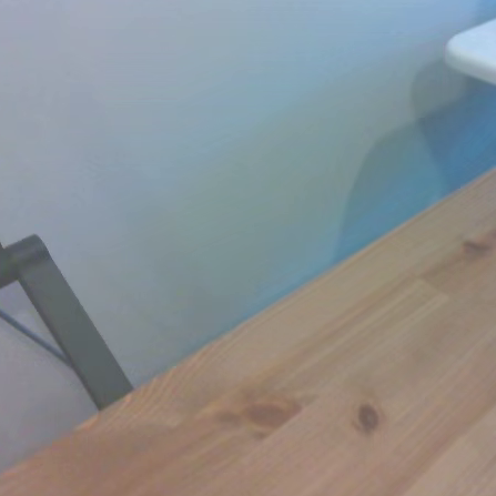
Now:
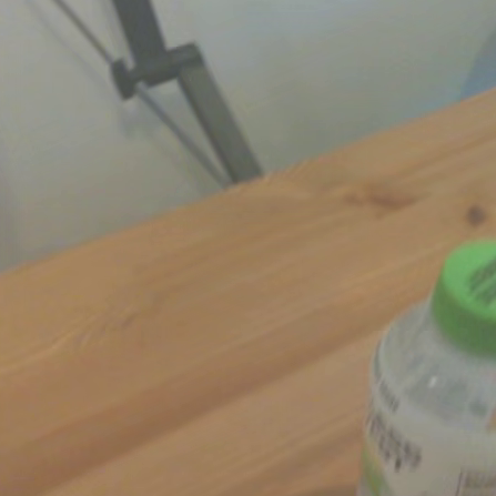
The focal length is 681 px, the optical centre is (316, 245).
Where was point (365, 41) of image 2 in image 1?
[234, 197]
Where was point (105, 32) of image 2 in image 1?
out of view
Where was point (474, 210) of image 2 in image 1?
[365, 410]
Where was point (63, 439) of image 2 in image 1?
out of view
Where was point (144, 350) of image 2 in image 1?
out of view
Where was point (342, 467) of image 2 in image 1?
out of view
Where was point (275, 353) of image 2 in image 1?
out of view
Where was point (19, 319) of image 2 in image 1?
out of view
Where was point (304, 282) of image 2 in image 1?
out of view
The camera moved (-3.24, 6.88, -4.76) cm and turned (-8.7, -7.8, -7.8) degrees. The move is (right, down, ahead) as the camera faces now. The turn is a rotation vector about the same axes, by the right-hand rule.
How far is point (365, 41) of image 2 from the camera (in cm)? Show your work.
Same point in image 1: (234, 197)
Lens distortion: small
Without the rotation = (234, 197) rotated by (8.7, 7.8, 7.8) degrees = (341, 87)
Shift in y = 87 − 41 = 46 px
Pixels from centre = 87 − 245 = -158 px
Depth = (focal length × move down − pixels from centre × move ahead) ÷ shift = (681 × 6.88 − (-158) × (-4.76)) ÷ 46 = (4685.28 − 752.08) ÷ 46 = 3933.2 ÷ 46 = 85.5 cm
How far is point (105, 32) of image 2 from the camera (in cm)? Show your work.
Same point in image 1: out of view, so can't triangulate
Depth by eye ≈ 69.2 cm
